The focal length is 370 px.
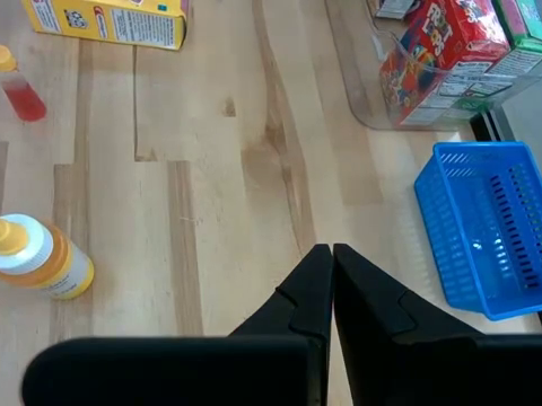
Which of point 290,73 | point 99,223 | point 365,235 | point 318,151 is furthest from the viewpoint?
point 290,73

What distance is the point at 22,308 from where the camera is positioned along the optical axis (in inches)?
10.20

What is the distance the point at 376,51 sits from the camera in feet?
1.379

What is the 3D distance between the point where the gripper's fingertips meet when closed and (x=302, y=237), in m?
0.210

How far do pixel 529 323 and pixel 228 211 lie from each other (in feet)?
1.007

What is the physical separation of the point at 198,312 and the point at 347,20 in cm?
36.2

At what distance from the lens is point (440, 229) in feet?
1.051

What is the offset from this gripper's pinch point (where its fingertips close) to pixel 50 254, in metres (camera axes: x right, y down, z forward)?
(-0.133, 0.008, 0.091)

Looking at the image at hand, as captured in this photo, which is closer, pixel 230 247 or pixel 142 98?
pixel 230 247

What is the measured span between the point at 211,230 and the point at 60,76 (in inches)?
7.26

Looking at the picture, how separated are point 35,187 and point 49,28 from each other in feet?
0.477

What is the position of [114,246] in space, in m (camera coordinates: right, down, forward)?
(-0.116, 0.032, 0.285)

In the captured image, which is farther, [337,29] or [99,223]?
[337,29]

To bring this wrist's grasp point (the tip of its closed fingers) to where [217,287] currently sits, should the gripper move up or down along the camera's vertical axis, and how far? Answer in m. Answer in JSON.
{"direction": "down", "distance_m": 0.046}

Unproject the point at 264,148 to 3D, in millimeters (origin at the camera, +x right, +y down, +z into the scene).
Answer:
(-5, -50, 341)

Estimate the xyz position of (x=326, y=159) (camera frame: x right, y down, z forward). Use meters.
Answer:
(0.054, -0.042, 0.352)

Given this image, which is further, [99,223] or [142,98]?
[142,98]

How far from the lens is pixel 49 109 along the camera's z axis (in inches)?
12.30

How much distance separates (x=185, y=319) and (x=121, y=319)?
44 mm

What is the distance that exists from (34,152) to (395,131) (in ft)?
1.074

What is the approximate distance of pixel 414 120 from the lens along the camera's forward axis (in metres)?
0.358

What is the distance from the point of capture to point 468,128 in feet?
1.314

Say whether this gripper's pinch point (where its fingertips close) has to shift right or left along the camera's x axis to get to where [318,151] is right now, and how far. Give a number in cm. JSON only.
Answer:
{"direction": "right", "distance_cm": 2.6}

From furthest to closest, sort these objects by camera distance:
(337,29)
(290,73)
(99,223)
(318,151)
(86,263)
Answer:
(337,29), (290,73), (318,151), (99,223), (86,263)

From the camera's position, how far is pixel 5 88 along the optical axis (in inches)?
10.76

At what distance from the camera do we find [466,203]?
366 mm

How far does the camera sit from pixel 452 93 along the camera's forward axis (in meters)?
0.314
